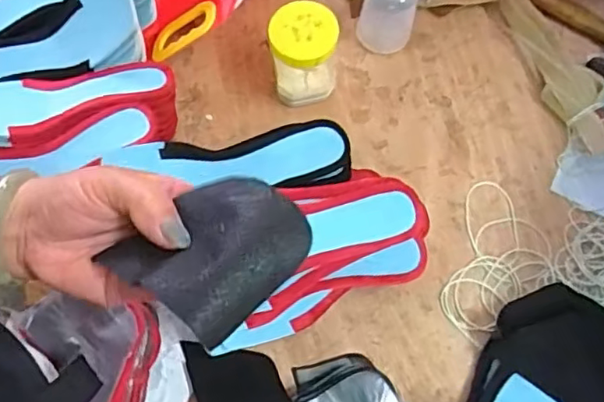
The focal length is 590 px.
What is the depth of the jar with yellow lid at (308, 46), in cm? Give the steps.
Opposite edges: (303, 0), (303, 105)
True span ≈ 11.6 cm
Span in the image = 105 − 0 = 105 px
Distance from the camera = focal length × true span ÷ span in the image = 590 × 11.6 ÷ 105 = 65.2 cm
